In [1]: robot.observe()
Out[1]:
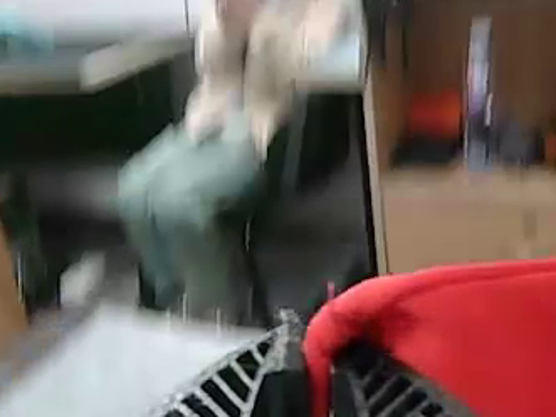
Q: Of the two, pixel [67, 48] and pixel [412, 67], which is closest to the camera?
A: pixel [412, 67]
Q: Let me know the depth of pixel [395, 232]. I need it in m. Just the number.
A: 1.23
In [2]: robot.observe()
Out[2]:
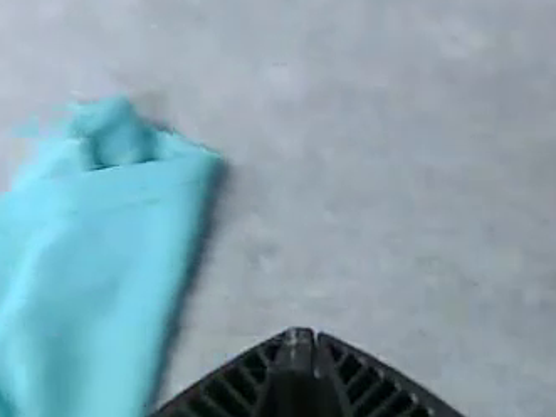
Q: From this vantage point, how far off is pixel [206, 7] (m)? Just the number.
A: 0.35
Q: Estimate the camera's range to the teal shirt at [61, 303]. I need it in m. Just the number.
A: 0.31
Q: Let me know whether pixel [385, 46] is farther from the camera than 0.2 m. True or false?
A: True.
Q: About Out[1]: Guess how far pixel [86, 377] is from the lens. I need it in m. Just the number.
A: 0.74
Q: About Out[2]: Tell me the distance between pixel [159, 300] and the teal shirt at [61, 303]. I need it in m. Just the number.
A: 0.04
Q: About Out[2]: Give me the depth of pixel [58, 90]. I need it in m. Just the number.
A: 0.37
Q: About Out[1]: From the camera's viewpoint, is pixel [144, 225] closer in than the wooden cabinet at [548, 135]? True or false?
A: False.
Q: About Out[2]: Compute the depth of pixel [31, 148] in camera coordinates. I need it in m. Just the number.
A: 0.36
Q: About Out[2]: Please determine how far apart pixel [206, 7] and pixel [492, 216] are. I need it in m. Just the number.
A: 0.16
